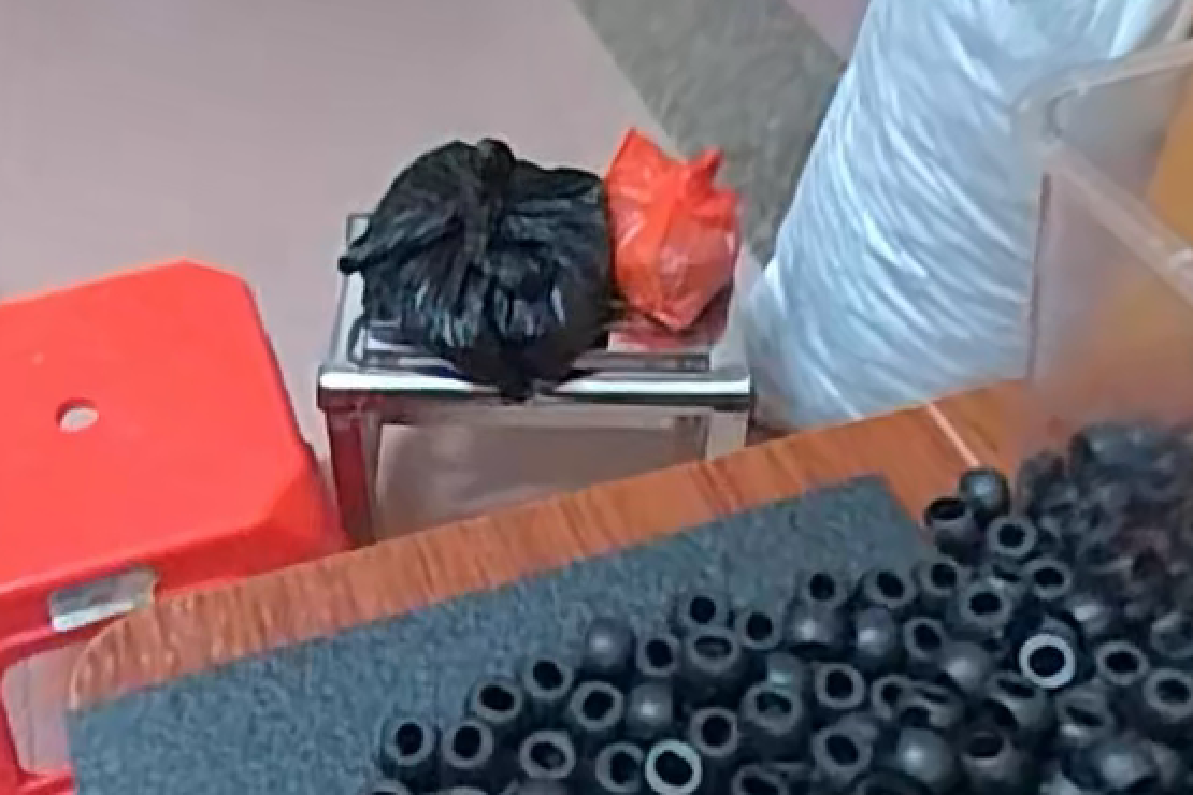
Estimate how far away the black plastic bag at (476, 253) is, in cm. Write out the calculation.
Opposite edges: (381, 196), (613, 319)
True size ≈ 17.8 cm
Size in the image = √((613 - 381)² + (319 - 196)²) = 263 px
Focal length ≈ 1400 px
Depth = focal length × true size / size in the image = 1400 × 17.8 / 263 = 94.8 cm
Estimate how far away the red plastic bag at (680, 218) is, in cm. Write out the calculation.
Opposite edges: (641, 130), (661, 331)
True size ≈ 14.2 cm
Size in the image = √((661 - 641)² + (331 - 130)²) = 202 px
Depth = focal length × true size / size in the image = 1400 × 14.2 / 202 = 98.4 cm
